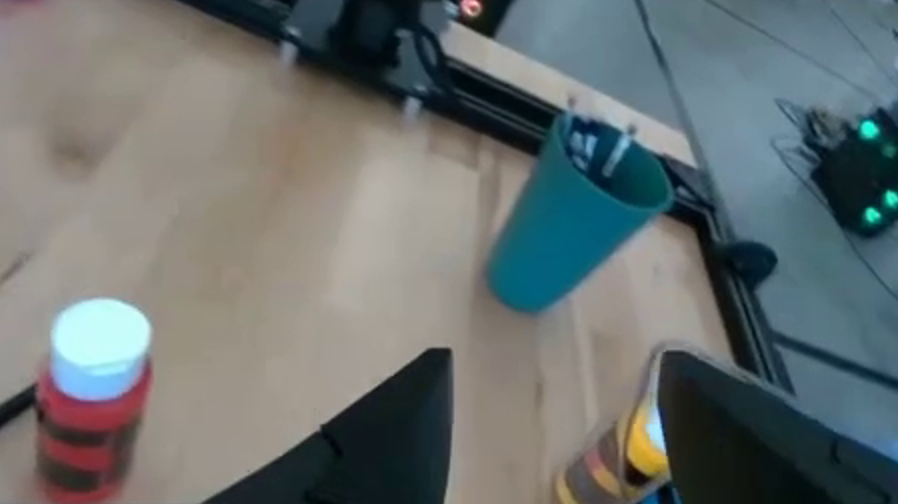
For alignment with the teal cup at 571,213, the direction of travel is right.
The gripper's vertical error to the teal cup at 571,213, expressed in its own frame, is 5.0 cm down.
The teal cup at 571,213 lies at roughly 38.5 cm from the camera.
